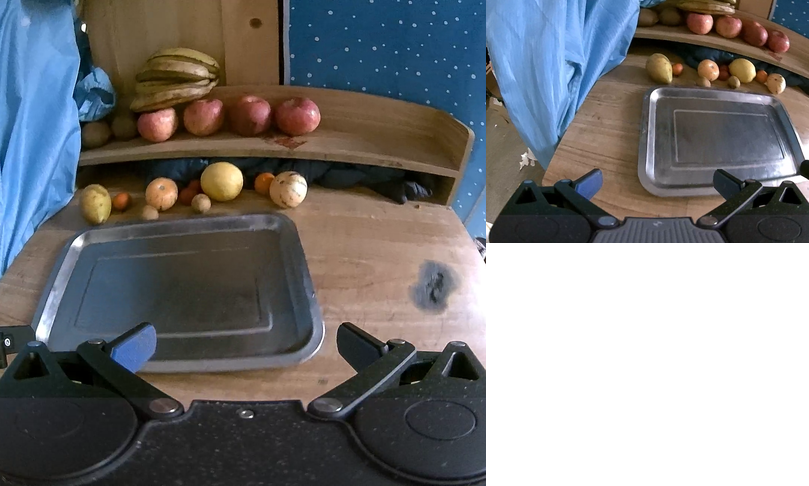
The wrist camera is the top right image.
I'm about to grab the pear seen at (x=659, y=68). How wide is it? Give it in centimetres. Round it. Answer in JSON.
Answer:
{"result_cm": 5}
Work out whether the pale speckled fruit seen at (x=775, y=83) or the blue cloth seen at (x=551, y=48) is the more distant one. Answer in JSON.
Answer:
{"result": "pale speckled fruit"}
